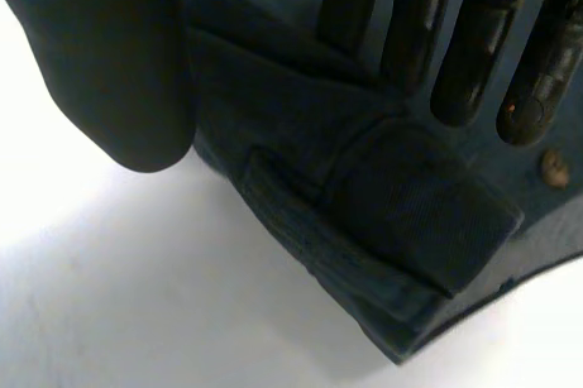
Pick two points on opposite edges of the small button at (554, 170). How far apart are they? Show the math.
Real span ≈ 1.9 cm
Edges: (550, 150), (558, 187)
Apparent span = √((558 - 550)² + (187 - 150)²) = 38 px
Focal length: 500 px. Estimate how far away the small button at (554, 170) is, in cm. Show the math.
Distance = focal length · real span / apparent span = 500 · 1.9 / 38 = 25.0 cm
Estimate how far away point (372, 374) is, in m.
0.178
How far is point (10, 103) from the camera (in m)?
0.165
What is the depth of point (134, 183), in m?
0.170
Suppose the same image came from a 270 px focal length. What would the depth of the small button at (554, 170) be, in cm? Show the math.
Distance = focal length · real span / apparent span = 270 · 1.9 / 38 = 13.5 cm
